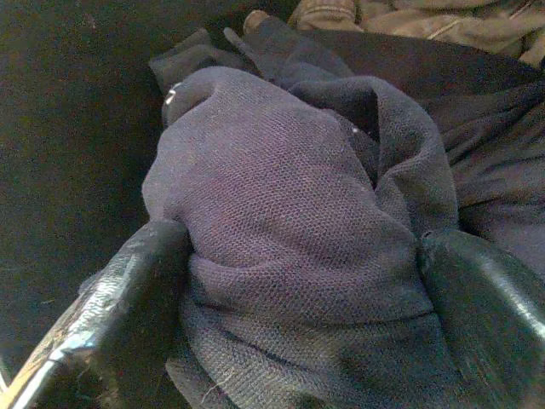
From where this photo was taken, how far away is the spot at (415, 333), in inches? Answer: ~3.3 inches
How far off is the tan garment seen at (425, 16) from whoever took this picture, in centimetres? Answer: ~20.8 centimetres
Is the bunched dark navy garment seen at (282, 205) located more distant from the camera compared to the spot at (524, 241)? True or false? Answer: false
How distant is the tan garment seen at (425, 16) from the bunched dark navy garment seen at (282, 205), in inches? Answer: ~7.5 inches
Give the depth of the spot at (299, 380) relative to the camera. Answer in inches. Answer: ~2.9 inches
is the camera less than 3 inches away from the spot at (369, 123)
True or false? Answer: false
